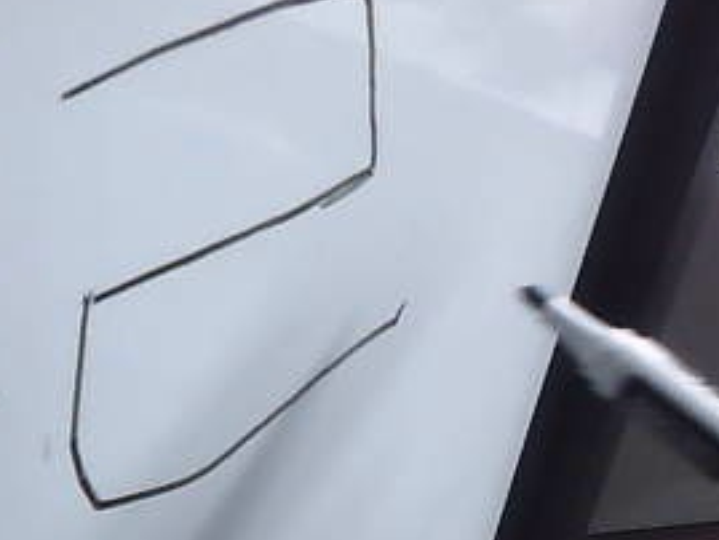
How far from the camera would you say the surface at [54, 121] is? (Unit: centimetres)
I'd estimate 20.6cm.

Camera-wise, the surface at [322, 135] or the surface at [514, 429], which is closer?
It looks like the surface at [322, 135] is nearer.

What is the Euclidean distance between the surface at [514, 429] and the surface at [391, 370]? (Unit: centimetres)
About 9.7cm.

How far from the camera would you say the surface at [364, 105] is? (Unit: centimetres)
Maybe 26.9cm.

